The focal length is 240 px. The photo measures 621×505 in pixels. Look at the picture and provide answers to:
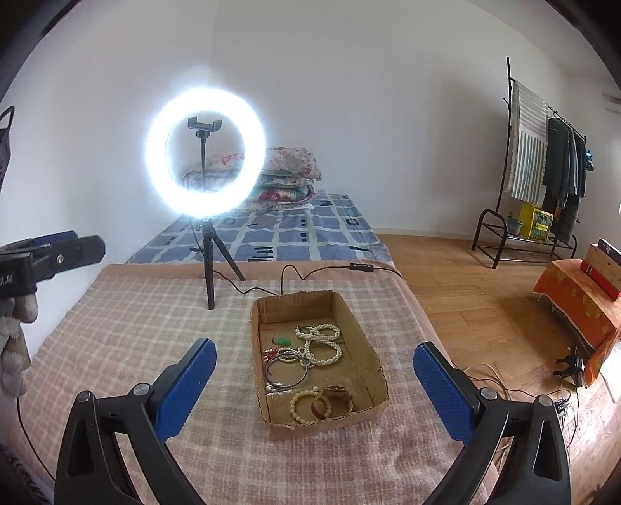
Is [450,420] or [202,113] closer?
[450,420]

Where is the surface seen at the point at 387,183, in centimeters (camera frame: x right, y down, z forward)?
(55.9, -63.9, 163.0)

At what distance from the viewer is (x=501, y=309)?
0.998m

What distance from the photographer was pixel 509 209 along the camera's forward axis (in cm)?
145.7

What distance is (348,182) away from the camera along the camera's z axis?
5.354ft

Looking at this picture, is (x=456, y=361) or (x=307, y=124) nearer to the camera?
(x=456, y=361)

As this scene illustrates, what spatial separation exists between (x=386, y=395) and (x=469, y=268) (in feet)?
4.901

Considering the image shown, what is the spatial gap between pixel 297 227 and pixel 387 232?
1.064 meters

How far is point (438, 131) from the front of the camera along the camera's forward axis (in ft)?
4.556

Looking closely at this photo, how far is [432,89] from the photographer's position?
121.7 centimetres

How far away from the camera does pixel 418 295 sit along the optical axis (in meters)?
1.131

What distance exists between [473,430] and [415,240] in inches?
74.55

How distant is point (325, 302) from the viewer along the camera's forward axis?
0.481 meters

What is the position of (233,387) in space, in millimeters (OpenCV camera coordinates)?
(-127, 187, 336)

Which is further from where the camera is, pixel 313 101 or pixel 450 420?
pixel 313 101

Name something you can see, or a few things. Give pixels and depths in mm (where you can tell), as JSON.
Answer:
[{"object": "brown bracelet", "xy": [337, 393]}, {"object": "orange-covered box", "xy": [578, 307]}, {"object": "clothes rack", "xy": [504, 168]}, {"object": "white bead necklace", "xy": [322, 343]}, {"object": "shallow cardboard box", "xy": [370, 351], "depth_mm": 344}, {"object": "green pendant", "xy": [285, 342], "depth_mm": 420}]

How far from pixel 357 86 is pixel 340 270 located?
1.405m

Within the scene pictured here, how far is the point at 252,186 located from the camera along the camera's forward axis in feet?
1.432
